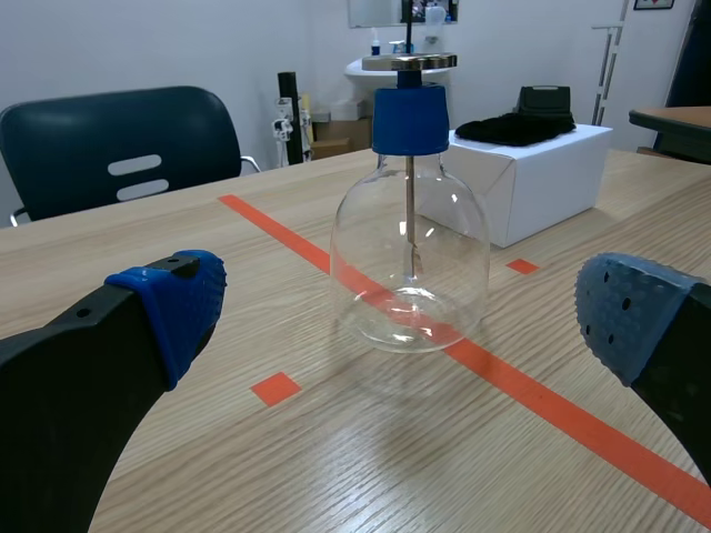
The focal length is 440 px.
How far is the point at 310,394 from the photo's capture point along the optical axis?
0.246 meters

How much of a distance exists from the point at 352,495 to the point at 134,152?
868 mm

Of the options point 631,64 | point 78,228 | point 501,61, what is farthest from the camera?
point 501,61

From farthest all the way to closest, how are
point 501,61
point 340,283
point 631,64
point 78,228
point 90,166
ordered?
point 501,61, point 631,64, point 90,166, point 78,228, point 340,283

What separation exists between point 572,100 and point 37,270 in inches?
102.72

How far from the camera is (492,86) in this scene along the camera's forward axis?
2.443 meters

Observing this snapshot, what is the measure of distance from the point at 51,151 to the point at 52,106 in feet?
0.279

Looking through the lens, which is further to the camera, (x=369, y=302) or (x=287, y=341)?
(x=287, y=341)

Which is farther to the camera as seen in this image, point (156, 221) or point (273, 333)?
point (156, 221)

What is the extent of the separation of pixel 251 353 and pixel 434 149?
0.550ft

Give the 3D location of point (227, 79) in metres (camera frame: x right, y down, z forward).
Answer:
(-0.560, -0.827, 1.839)

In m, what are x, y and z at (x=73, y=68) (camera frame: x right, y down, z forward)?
(-1.008, -0.729, 1.526)

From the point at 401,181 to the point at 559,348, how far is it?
0.146 m

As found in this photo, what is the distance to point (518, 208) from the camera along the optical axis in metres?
0.371

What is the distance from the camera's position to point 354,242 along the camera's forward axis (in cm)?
23.1

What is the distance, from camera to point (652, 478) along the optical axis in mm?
192

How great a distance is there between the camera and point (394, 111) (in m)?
0.211

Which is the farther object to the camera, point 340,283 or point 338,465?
point 340,283

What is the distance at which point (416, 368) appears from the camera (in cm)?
26.1

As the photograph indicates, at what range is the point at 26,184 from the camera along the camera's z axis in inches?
29.92

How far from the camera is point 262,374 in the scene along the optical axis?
10.35 inches

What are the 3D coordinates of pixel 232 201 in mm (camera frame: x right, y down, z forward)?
(-154, -89, 532)

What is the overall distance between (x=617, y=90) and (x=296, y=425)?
2.599 meters
